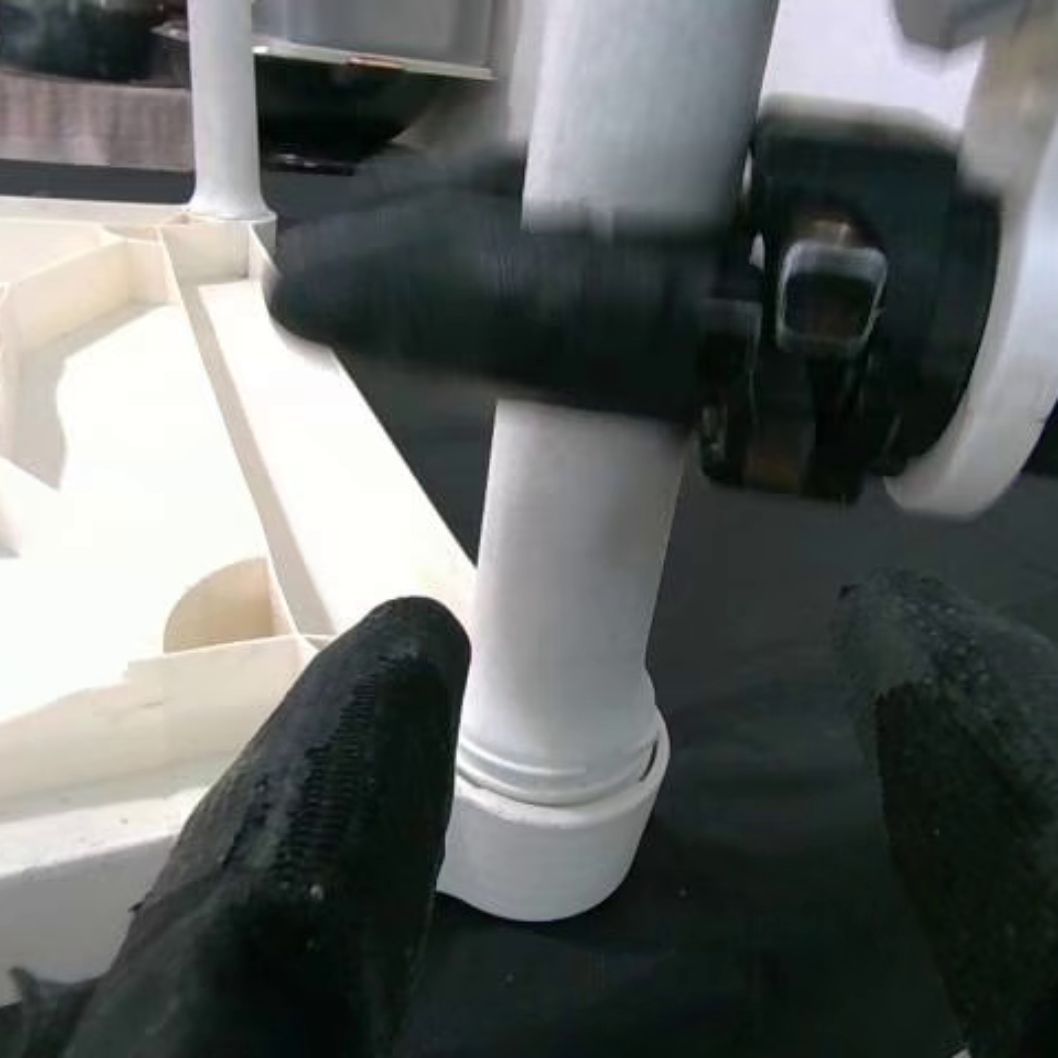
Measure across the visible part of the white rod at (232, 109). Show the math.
True span ≈ 3.7 cm
Opposite edges: (193, 110), (255, 109)
Span in the image = sqrt((255 - 193)^2 + (110 - 109)^2) = 62 px
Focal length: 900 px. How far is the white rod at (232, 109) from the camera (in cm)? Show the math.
Distance = focal length * true span / span in the image = 900 * 3.7 / 62 = 53.7 cm
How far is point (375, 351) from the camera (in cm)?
12.4
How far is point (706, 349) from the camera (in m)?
0.121
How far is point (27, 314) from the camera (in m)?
0.394
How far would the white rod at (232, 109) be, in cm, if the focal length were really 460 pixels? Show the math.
Distance = focal length * true span / span in the image = 460 * 3.7 / 62 = 27.5 cm
